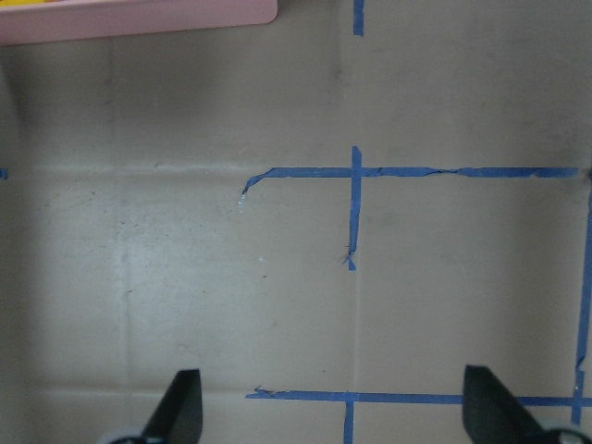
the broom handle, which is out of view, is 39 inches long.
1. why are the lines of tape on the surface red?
they're not red, the tape is blue.
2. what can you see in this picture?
a greyish surface marked with strips of tape, with part of a pink container at the top left and dark gripper fingers at the bottom edge.
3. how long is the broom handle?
it's 39 inches long.
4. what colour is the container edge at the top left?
it's pink.
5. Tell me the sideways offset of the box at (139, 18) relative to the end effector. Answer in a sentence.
The TCP must translate sideways to align with the box at (139, 18), by 0.155 m to the left.
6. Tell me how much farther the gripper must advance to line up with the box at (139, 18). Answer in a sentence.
Along the tool axis, the box at (139, 18) sits beyond the tool tip by 0.242 m.
